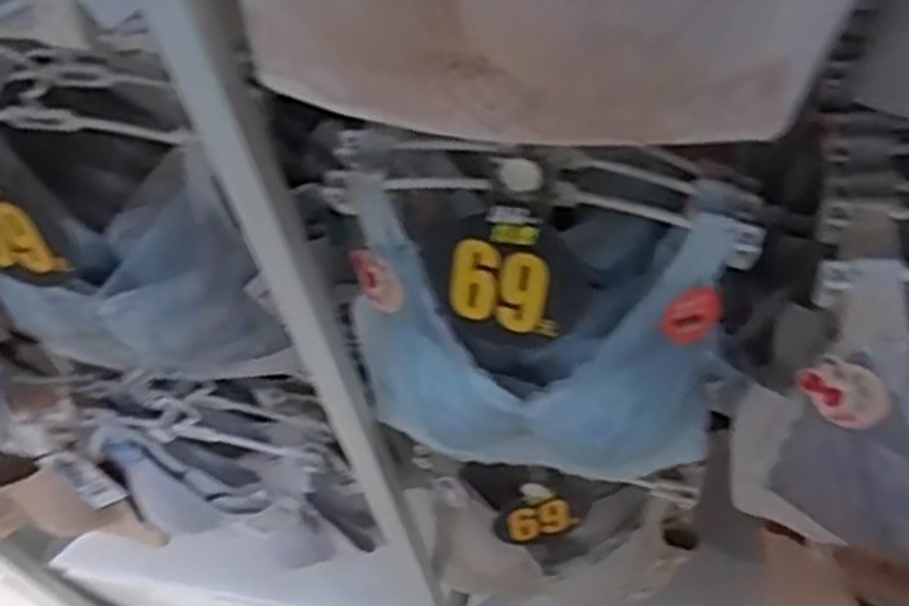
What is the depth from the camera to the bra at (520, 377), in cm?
61.9
